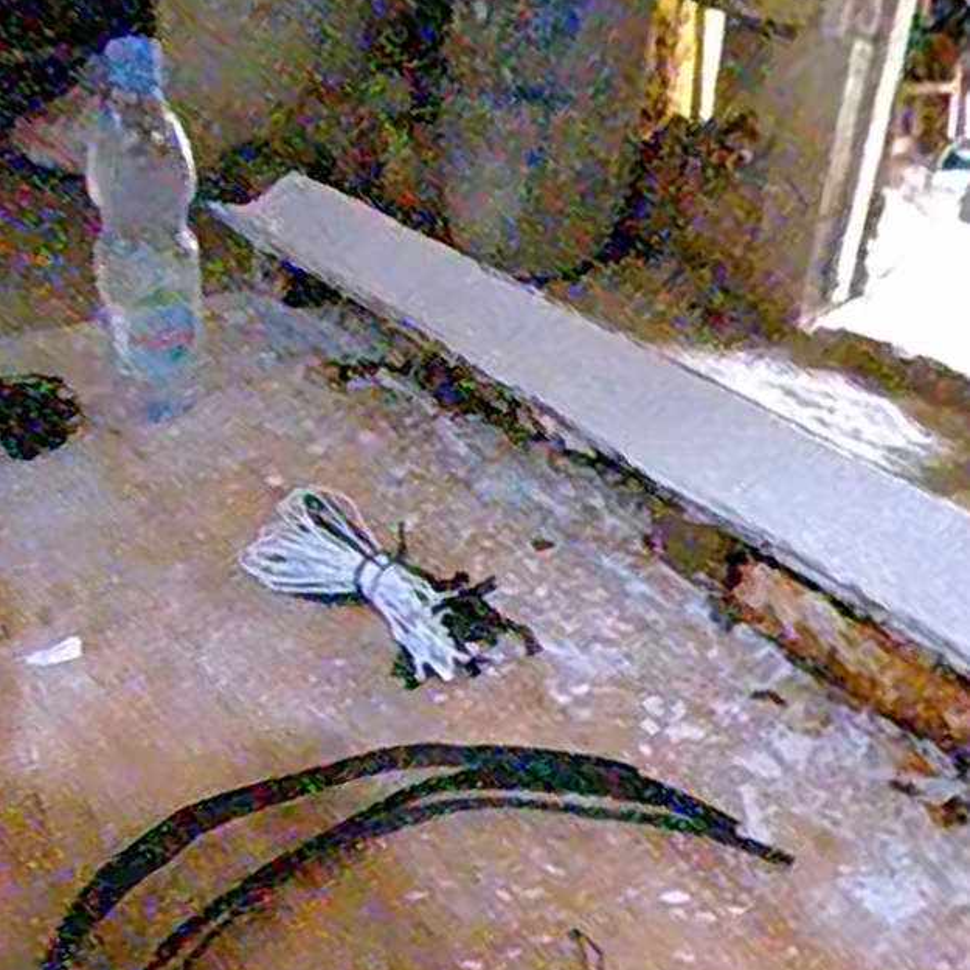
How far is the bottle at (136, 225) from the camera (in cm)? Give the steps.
Endpoints: (126, 37), (165, 417)
True size ≈ 24.1 cm
Size in the image = sqrt((165 - 126)^2 + (417 - 37)^2) = 382 px
Focal length ≈ 1230 px
Distance = focal length * true size / size in the image = 1230 * 24.1 / 382 = 77.6 cm
